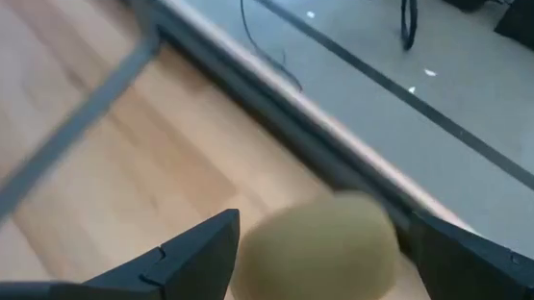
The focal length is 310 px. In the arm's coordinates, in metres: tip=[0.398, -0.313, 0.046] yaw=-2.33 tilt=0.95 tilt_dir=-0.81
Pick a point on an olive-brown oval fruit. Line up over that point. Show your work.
Olive-brown oval fruit: at (317, 262)
Spot straight below the gripper: (328, 231)
Error right in the picture ≈ -0.004 m
Error up in the picture ≈ -0.011 m
Picture right, in the arm's axes = (cos(yaw), sin(yaw)) = (cos(-2.33), sin(-2.33)) = (-0.688, -0.725)
Picture up, in the arm's axes = (-sin(yaw), cos(yaw)) = (0.725, -0.688)
Move = error right * picture right + error up * picture up = -0.004 * (-0.688, -0.725) + (-0.011) * (0.725, -0.688) = (-0.005, 0.010) m
Target = tip + move = (0.398, -0.313) + (-0.005, 0.010) = (0.393, -0.303) m
Length of the move = sqrt((-0.005)^2 + 0.010^2) = 0.011 m
Lined up before moving (within 0.02 m)? 0.011 < 0.02, so yes
